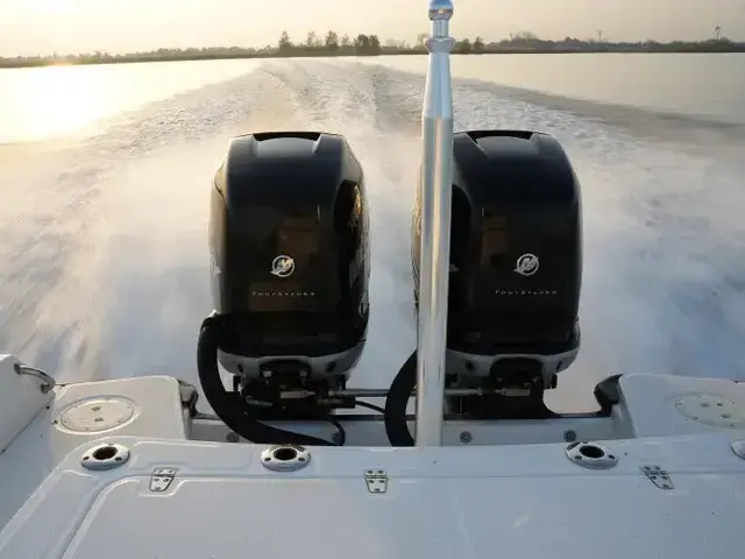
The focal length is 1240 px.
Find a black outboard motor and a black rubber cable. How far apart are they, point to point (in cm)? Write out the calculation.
Black outboard motor: pixel (288, 273), depth ≈ 392.8 cm
Black rubber cable: pixel (235, 401), depth ≈ 399.0 cm
Offset across the image ≈ 44.6 cm
Depth offset = 399.0 - 392.8 = 6.2 cm
Straight-line distance = sqrt(offset across the image^2 + depth offset^2) = sqrt(44.6^2 + 6.2^2) = 45.0 cm
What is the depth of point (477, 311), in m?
3.952
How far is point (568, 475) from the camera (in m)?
3.056
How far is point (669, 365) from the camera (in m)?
5.643
